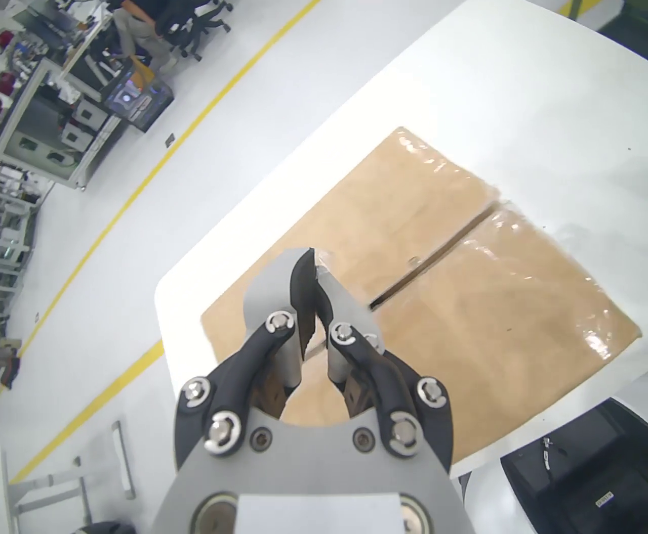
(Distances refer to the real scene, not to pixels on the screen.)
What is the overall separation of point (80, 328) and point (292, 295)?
2.816 metres

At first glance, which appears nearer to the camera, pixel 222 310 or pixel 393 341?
pixel 393 341

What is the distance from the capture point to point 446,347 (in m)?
0.176

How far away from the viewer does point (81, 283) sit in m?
2.150

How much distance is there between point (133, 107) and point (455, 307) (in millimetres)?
3002

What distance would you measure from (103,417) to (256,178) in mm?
1970

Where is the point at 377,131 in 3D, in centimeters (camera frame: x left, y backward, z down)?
(-11.3, -43.0, -25.1)

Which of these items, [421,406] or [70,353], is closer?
[421,406]

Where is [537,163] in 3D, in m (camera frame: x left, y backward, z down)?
(-0.305, -0.310, -0.146)

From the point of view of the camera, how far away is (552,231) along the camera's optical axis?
0.288 m

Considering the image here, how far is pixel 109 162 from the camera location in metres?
2.468

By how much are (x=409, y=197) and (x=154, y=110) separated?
9.527ft

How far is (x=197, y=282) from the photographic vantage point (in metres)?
0.557

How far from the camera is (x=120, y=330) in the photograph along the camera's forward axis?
1.718 m

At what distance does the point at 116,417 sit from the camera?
152.9 centimetres

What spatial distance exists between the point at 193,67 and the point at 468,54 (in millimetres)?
2748

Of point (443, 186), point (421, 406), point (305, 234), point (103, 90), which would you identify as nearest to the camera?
point (421, 406)

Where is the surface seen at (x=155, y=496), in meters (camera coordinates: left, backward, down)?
(0.903, -1.248, 1.282)

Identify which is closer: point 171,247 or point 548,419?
point 548,419

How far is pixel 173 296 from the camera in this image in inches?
23.08

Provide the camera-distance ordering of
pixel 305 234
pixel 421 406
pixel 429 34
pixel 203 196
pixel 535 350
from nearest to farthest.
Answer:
pixel 421 406 → pixel 535 350 → pixel 305 234 → pixel 429 34 → pixel 203 196

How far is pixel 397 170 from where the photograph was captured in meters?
0.222

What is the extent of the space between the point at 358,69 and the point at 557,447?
5.745 feet
